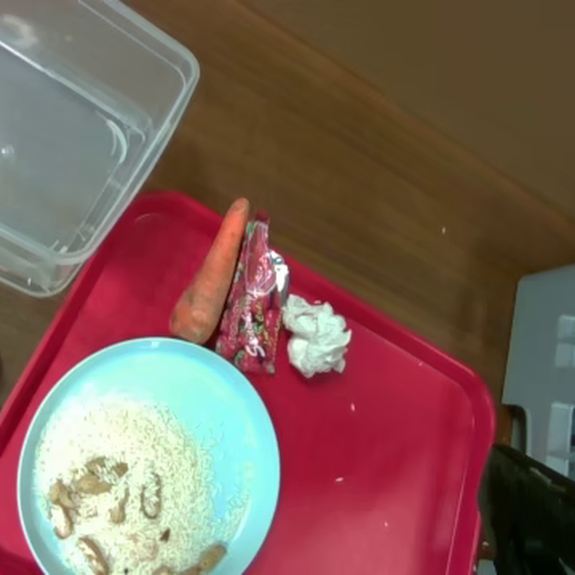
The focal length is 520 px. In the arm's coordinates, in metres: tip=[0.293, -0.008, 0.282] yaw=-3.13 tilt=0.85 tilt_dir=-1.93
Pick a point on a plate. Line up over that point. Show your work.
Plate: at (158, 369)
Spot straight below the gripper: (63, 462)
Offset right in the picture ≈ 0.061 m
Offset up in the picture ≈ 0.066 m
Picture right, in the arm's axes = (cos(yaw), sin(yaw)) = (cos(-3.13), sin(-3.13)) = (-1.000, -0.012)
Picture up, in the arm's axes = (-sin(yaw), cos(yaw)) = (0.012, -1.000)
Move = offset right · picture right + offset up · picture up = 0.061 · (-1.000, -0.012) + 0.066 · (0.012, -1.000) = (-0.060, -0.067) m
Target = tip + move = (0.293, -0.008) + (-0.060, -0.067) = (0.233, -0.075) m
Distance to move = √((-0.060)² + (-0.067)²) = 0.090 m
Lined up before moving (within 0.02 m)? 0.090 ≥ 0.02, so no
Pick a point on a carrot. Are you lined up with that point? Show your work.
Carrot: at (197, 310)
Spot straight below the gripper: (63, 462)
Offset right in the picture ≈ 0.080 m
Offset up in the picture ≈ 0.108 m
Picture right, in the arm's axes = (cos(yaw), sin(yaw)) = (cos(-3.13), sin(-3.13)) = (-1.000, -0.012)
Picture up, in the arm's axes = (-sin(yaw), cos(yaw)) = (0.012, -1.000)
Move = offset right · picture right + offset up · picture up = 0.080 · (-1.000, -0.012) + 0.108 · (0.012, -1.000) = (-0.079, -0.109) m
Target = tip + move = (0.293, -0.008) + (-0.079, -0.109) = (0.214, -0.117) m
Distance to move = √((-0.079)² + (-0.109)²) = 0.135 m
Lined up (within 0.02 m)? 0.135 ≥ 0.02, so no
